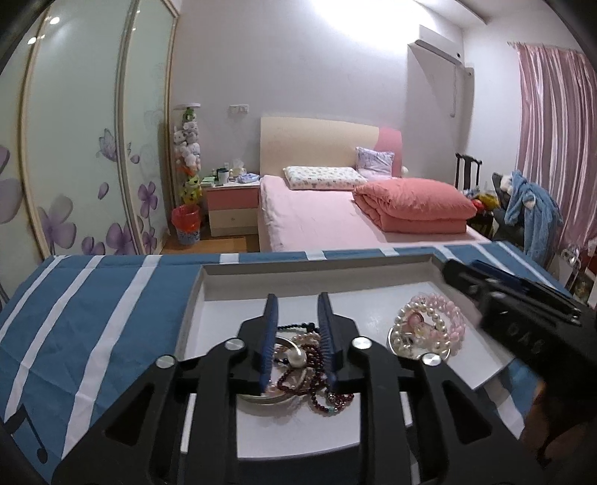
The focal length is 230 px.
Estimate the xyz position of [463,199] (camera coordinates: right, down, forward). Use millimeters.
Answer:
(1020, -265, 1127)

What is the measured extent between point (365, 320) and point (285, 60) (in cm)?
225.2

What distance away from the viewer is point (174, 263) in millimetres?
307

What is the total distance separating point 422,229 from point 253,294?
1177mm

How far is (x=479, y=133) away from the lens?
6.430 feet

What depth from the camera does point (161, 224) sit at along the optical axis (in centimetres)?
172.2

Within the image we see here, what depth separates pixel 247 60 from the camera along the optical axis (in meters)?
1.57

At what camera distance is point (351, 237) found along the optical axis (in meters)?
1.09

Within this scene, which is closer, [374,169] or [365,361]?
[365,361]

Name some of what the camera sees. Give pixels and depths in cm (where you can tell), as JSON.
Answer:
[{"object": "black bead string", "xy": [311, 327]}, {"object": "silver dish", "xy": [261, 401], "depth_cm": 14.1}, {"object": "shallow white tray", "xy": [317, 266], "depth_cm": 27.8}, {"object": "pink bed", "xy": [317, 220], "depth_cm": 125.0}, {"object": "flowered wardrobe", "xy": [93, 149]}, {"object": "nightstand", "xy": [233, 209], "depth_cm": 184.7}]

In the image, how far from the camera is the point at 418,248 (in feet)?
1.28

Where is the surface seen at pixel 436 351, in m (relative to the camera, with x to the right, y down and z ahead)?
(0.138, 0.108, 0.179)

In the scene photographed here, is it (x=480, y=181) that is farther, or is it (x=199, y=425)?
(x=480, y=181)

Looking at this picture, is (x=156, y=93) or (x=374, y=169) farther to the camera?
(x=374, y=169)

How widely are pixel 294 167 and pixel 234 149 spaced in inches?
22.82

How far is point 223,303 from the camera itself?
24.3 centimetres

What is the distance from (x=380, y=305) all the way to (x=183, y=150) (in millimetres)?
1942

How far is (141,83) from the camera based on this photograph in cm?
103.4
